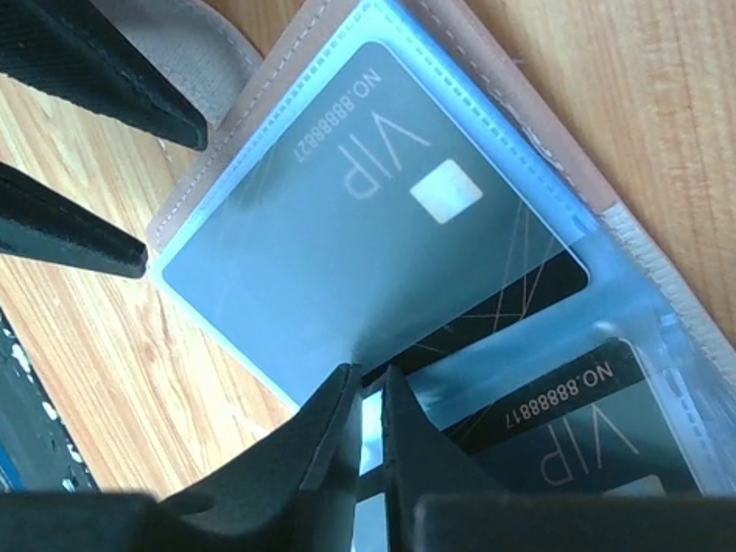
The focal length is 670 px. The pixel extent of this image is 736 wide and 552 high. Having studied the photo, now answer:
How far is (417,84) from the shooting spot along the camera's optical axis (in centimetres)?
10.5

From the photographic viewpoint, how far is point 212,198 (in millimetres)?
138

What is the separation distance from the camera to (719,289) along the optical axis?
10.6 cm

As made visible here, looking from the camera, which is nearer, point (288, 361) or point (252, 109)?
point (252, 109)

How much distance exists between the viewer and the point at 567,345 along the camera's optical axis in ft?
0.376

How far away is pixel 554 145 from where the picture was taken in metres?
0.108

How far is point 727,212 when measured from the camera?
10.0cm

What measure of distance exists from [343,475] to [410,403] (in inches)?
0.73

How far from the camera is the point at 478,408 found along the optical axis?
0.417ft

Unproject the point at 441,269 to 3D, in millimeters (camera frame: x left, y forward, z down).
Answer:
(-13, 122, -1)

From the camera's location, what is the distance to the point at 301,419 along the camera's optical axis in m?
0.108

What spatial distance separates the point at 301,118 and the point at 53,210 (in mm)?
43

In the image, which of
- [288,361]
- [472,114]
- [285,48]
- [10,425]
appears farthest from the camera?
[10,425]

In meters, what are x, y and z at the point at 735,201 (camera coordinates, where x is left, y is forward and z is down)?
(-0.056, 0.099, -0.011)

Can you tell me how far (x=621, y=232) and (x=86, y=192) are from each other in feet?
0.468

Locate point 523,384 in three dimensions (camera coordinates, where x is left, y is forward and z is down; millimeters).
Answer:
(-28, 119, 20)

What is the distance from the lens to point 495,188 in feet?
0.357

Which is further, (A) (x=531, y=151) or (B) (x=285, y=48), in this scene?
(B) (x=285, y=48)

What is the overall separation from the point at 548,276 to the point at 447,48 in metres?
0.041

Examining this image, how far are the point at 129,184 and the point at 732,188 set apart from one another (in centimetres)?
13.9

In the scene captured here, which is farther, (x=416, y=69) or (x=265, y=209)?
(x=265, y=209)

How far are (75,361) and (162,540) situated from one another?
0.687 ft

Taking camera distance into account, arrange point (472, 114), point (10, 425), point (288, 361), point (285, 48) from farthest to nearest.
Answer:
point (10, 425) > point (288, 361) > point (285, 48) > point (472, 114)
